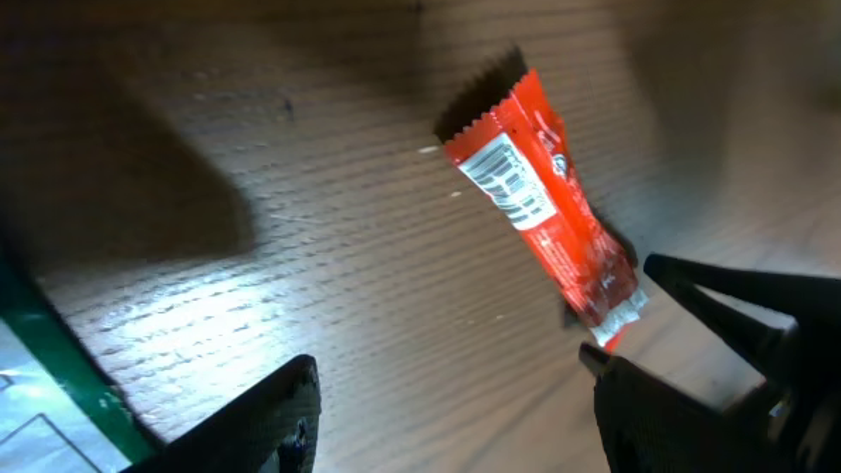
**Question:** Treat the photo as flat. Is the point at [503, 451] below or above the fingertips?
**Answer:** below

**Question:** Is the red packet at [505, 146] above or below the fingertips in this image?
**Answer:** above

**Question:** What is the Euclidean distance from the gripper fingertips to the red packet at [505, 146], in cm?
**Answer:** roughly 6.3 cm

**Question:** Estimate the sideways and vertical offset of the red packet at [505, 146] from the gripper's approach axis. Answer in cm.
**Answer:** 1.4 cm right, 3.5 cm up

